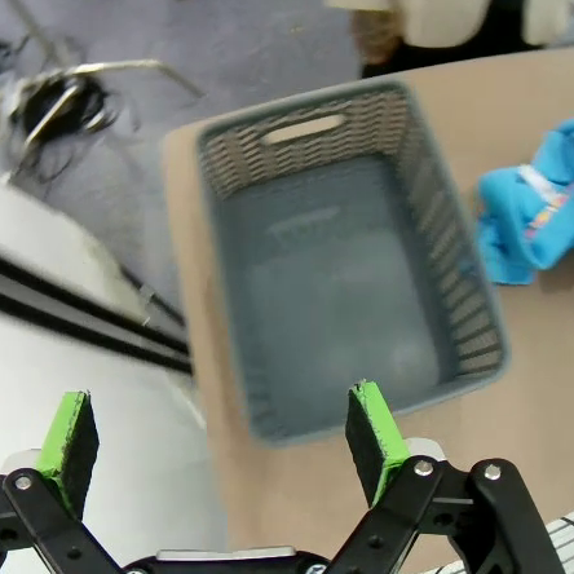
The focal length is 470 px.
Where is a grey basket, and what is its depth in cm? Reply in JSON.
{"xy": [353, 279], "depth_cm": 50.2}
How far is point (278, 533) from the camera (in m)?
0.437
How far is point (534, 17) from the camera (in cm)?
60.3
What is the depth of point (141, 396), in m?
1.063
